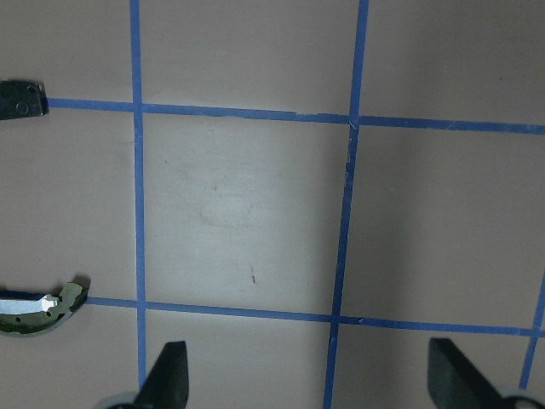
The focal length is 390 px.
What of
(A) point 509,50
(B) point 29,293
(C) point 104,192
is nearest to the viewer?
(A) point 509,50

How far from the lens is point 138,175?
0.454m

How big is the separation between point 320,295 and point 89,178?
0.999ft

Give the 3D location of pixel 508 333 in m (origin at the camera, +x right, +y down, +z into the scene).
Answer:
(0.283, 0.154, 0.477)

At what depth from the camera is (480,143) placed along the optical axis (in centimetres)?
42.9

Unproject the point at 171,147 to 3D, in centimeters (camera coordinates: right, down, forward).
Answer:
(-11.6, -6.6, 44.6)

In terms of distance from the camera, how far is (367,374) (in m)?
0.499

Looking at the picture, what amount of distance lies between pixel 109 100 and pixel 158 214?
13.8 centimetres

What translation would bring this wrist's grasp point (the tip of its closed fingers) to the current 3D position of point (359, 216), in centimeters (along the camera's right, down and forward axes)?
(8.5, -4.6, 29.4)

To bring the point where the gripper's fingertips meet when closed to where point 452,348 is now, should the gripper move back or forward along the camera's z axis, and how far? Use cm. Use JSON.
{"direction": "back", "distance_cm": 2.7}

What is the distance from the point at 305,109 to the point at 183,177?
15.7cm

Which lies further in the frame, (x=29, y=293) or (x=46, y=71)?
(x=29, y=293)

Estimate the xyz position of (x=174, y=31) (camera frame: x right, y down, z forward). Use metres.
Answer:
(-0.106, -0.184, 0.418)

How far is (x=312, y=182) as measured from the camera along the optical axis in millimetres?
448

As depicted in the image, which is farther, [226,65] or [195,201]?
[195,201]

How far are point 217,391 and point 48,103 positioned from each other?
1.330ft

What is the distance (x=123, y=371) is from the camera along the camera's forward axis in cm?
51.5

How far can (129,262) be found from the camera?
1.572 ft

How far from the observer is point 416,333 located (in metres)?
0.483

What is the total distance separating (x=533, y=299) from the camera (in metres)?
0.467

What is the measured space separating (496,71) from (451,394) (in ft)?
1.284

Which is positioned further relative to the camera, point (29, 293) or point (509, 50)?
point (29, 293)

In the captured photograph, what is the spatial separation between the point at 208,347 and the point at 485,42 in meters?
0.470

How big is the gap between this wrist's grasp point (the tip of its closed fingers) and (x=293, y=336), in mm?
348

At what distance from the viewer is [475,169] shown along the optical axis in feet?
1.429

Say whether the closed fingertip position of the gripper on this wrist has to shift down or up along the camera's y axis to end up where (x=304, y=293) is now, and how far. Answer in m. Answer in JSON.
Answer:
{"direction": "down", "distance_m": 0.048}

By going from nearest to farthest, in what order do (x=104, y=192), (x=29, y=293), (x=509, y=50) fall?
(x=509, y=50) < (x=104, y=192) < (x=29, y=293)
